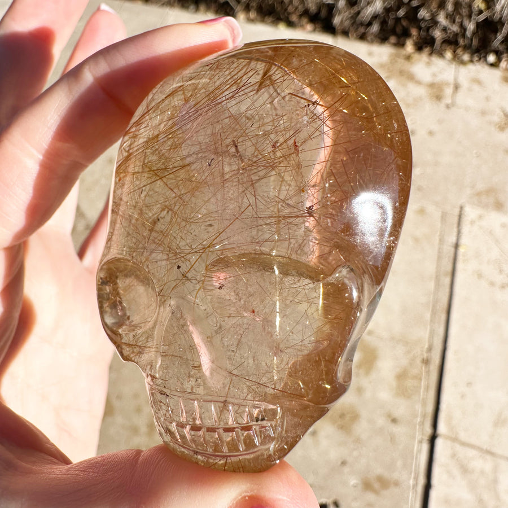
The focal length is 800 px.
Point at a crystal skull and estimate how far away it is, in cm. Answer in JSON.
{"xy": [253, 243], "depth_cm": 15.5}
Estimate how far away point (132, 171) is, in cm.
16.6
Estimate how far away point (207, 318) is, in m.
0.156
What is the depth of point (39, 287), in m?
0.219
